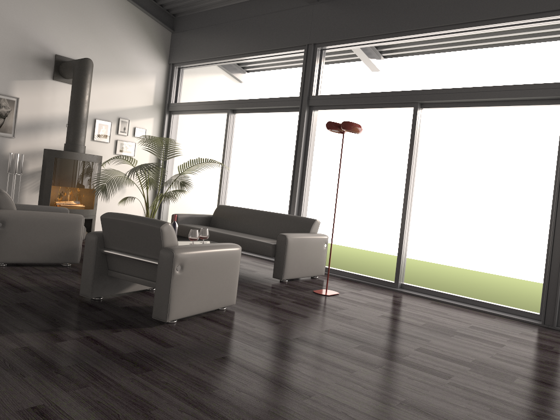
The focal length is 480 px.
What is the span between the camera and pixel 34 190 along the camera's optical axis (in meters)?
7.20

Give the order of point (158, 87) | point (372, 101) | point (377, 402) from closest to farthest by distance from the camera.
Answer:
point (377, 402), point (372, 101), point (158, 87)

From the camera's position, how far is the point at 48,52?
23.6 feet

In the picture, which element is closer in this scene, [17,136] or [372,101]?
[372,101]

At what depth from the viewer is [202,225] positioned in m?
6.86

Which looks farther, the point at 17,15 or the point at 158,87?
the point at 158,87

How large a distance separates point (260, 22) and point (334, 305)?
4.66 meters

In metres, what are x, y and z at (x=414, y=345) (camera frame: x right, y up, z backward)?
(0.99, -1.13, -3.55)

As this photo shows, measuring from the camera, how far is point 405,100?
5.74 metres

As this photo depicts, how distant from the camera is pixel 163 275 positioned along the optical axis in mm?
3362

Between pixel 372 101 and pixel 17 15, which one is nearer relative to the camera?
pixel 372 101

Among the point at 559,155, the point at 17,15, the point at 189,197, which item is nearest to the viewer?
the point at 559,155

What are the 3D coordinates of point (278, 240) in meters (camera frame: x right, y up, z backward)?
(-0.02, -0.55, -5.42)

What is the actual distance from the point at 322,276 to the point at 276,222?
895 mm

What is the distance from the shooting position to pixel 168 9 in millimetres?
8601

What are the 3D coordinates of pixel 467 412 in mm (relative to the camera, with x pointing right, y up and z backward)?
(962, -1131, -2483)

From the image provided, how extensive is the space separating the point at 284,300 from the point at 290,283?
2.93ft

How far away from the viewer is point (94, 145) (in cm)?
786

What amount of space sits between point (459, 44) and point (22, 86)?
6.40 m

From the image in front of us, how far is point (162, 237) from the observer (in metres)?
3.43

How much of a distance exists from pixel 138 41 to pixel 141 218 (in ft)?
18.6

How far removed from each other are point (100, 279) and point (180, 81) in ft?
18.8

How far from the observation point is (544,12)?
4.83 m
